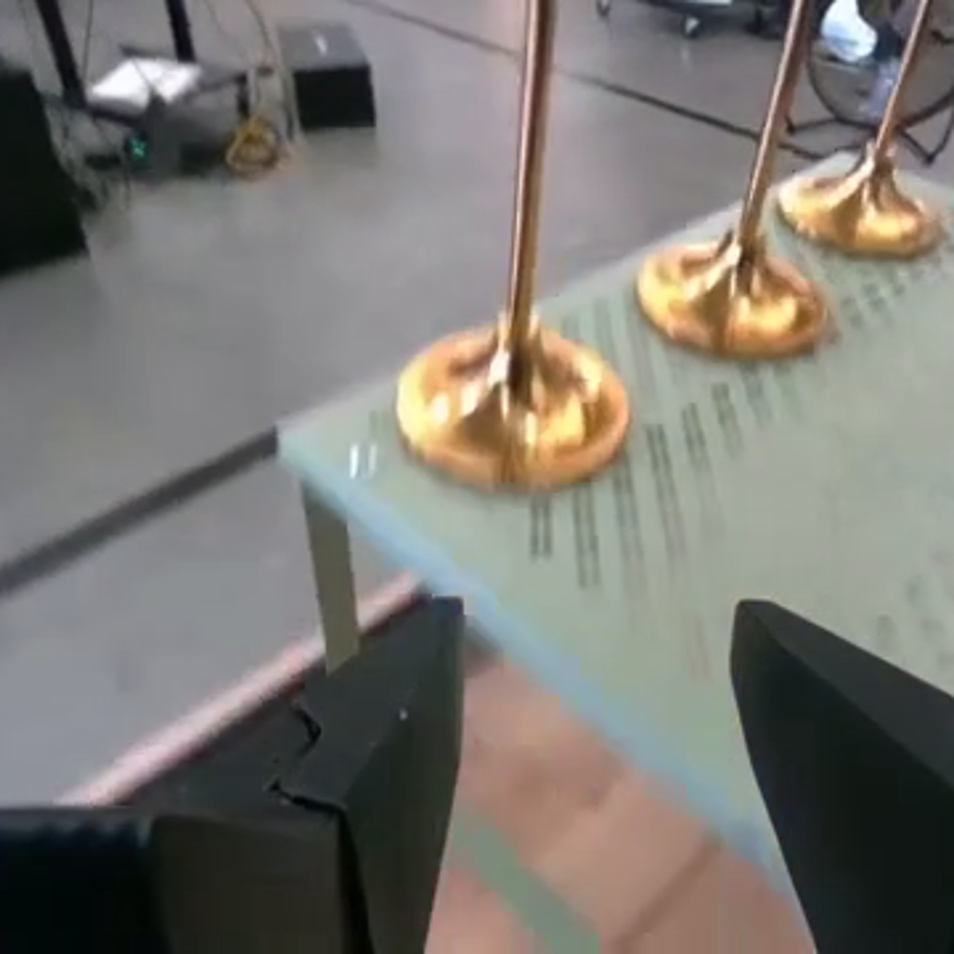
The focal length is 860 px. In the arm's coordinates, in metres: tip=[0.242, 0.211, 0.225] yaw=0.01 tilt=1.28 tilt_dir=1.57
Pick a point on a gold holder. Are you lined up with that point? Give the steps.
Gold holder: pixel (512, 398)
Where the gripper would land, going straight down: (570, 904)
Error right in the image: about -0.013 m
Error up in the image: about 0.133 m
Image right, in the arm's axes = (cos(yaw), sin(yaw)) = (cos(0.01), sin(0.01)) = (1.000, 0.010)
Image up, in the arm's axes = (-sin(yaw), cos(yaw)) = (-0.010, 1.000)
Move = error right * image right + error up * image up = -0.013 * (1.000, 0.010) + 0.133 * (-0.010, 1.000) = (-0.014, 0.133) m
Goal = tip + move = (0.242, 0.211) + (-0.014, 0.133) = (0.228, 0.344) m
Distance to move = sqrt((-0.014)^2 + 0.133^2) = 0.134 m
Lined up (within 0.02 m)? 0.134 >= 0.02, so no
